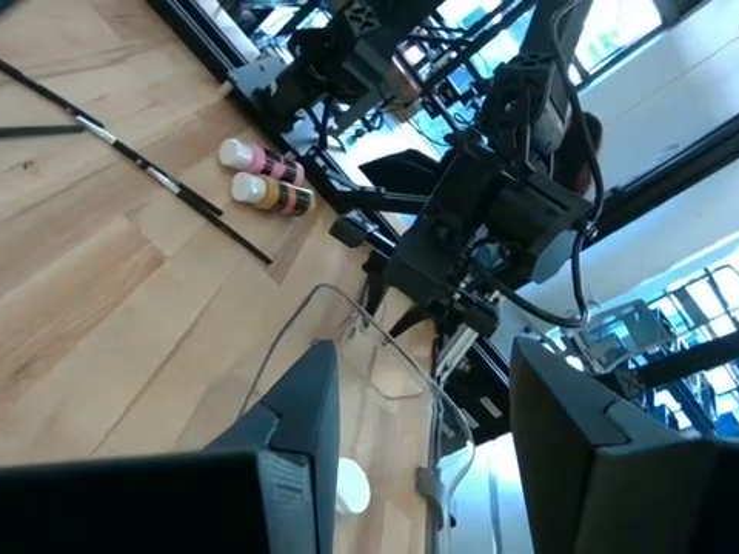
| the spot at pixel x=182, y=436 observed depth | 0.304 meters |
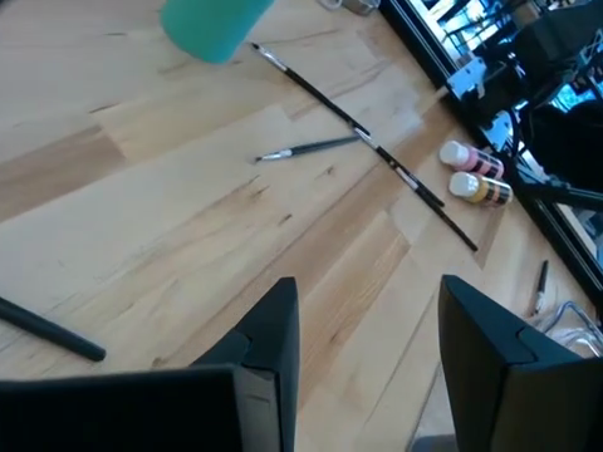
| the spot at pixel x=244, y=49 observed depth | 0.355 meters |
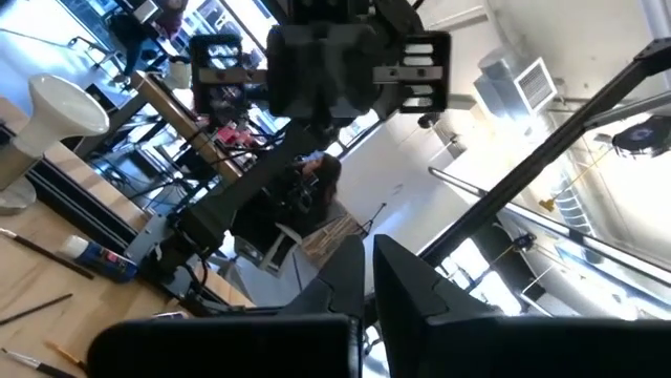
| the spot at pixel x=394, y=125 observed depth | 5.121 meters |
